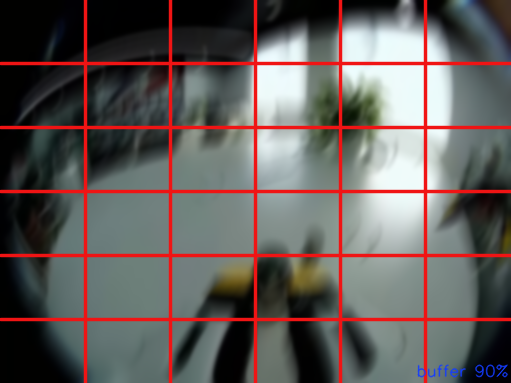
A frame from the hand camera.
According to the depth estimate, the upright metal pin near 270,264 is 9.6 centimeters from the camera.
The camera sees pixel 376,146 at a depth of 101.7 centimeters.
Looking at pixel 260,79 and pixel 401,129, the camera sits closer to pixel 401,129.
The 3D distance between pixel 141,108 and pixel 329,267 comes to 521.7 centimeters.
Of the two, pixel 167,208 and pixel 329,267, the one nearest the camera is pixel 329,267.
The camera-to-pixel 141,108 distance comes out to 317.8 centimeters.
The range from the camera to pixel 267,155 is 62.6 centimeters.
